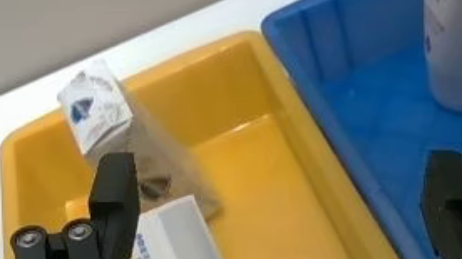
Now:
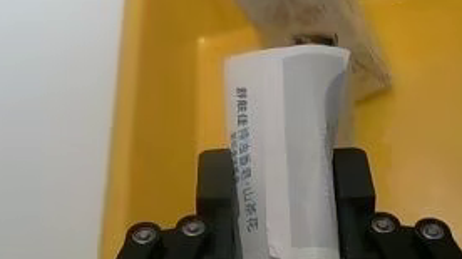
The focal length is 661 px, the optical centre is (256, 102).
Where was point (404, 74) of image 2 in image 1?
[228, 199]
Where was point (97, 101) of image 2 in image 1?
out of view
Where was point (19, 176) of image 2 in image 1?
out of view
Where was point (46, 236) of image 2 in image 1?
out of view
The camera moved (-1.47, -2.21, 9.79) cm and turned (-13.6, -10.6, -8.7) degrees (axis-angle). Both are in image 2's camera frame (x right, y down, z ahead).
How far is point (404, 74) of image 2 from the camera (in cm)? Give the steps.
Match in image 1: (228, 199)
Lens distortion: small
Corrected for the turn = (228, 199) rotated by (13.6, 10.6, 8.7) degrees = (348, 46)
Shift in x = 348 − 404 = -56 px
Pixels from centre = 348 − 256 = 92 px
Depth = (focal length × move right − pixels from centre × move ahead) / shift = (661 × (-1.47) − 92 × 9.79) / (-56) = (-971.67 − 900.68) / (-56) = -1872.35 / (-56) = 33.4 cm
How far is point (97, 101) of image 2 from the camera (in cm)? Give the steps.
Match in image 1: out of view, so can't triangulate
Estimated depth ≈ 38.2 cm
